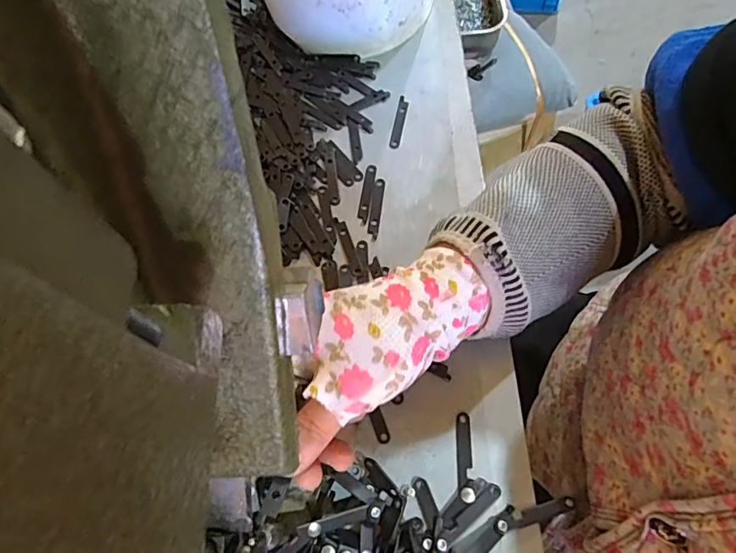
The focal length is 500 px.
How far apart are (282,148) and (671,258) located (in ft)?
0.968

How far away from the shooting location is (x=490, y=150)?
893 mm

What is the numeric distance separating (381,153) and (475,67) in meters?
0.454

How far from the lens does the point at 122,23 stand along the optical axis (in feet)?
0.315

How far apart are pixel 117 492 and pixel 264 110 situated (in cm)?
41.4

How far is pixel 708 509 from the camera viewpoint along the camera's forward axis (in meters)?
0.216

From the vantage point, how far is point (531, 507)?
11.79 inches

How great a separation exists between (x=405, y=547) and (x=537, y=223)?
201 mm

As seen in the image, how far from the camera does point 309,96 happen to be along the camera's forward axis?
17.60 inches

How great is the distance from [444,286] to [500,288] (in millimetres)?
33

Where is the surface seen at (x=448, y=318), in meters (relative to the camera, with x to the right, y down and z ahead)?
(0.041, 0.022, 0.255)

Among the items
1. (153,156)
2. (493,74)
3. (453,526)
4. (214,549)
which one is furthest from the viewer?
(493,74)

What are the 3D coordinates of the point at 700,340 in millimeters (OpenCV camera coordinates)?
(149, 29, 223)

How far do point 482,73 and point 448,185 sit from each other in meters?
0.471

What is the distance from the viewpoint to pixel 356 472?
0.313 metres

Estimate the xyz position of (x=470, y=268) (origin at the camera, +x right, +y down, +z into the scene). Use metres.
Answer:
(0.054, -0.004, 0.261)

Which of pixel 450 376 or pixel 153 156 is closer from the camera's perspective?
pixel 153 156

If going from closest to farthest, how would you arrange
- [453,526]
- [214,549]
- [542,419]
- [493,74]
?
[214,549] → [453,526] → [542,419] → [493,74]

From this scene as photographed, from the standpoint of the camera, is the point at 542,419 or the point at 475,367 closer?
the point at 475,367

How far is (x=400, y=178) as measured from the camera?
40.3 cm

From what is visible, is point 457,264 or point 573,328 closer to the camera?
point 457,264

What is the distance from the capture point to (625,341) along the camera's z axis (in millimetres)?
281

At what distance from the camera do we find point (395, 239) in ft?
1.242
